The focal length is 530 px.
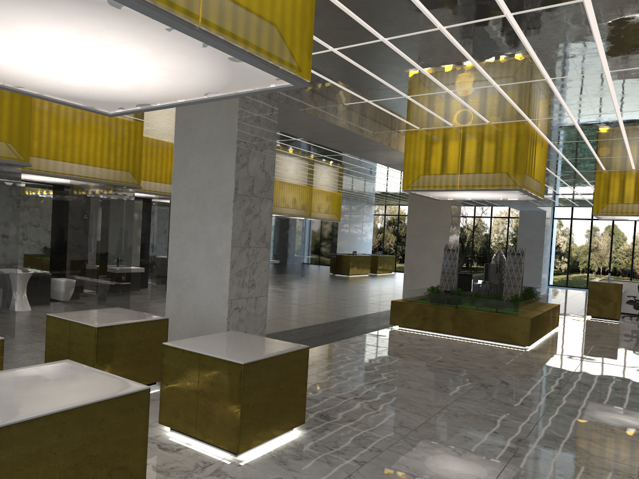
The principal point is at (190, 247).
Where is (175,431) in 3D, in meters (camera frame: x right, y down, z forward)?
(-0.19, 2.38, 6.87)

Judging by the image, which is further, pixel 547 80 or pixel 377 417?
pixel 547 80

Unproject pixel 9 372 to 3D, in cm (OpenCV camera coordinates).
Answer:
(-175, 121, 516)

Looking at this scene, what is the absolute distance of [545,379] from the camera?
10.8 meters

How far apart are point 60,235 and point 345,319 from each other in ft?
32.5

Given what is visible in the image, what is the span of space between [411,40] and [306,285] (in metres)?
21.1

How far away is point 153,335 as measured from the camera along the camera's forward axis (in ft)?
28.4

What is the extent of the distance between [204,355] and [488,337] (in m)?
11.4

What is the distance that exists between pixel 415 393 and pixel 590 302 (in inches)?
669

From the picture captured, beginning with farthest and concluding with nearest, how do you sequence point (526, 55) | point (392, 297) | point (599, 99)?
point (392, 297)
point (599, 99)
point (526, 55)

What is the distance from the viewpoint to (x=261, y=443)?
6413mm

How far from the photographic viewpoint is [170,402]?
22.2ft

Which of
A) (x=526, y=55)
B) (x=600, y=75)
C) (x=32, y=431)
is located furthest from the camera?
(x=600, y=75)

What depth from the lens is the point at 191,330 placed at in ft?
34.9

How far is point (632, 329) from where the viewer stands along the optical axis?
18745mm

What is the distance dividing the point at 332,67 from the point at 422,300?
8.72 m

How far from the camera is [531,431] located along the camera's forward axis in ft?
25.2

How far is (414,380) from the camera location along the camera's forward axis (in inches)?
401

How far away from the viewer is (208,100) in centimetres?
614

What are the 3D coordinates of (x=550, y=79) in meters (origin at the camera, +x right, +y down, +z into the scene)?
(7.04, -3.28, 10.38)

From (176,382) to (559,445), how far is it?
525cm

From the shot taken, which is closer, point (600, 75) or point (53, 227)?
point (600, 75)

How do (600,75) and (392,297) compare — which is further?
(392,297)
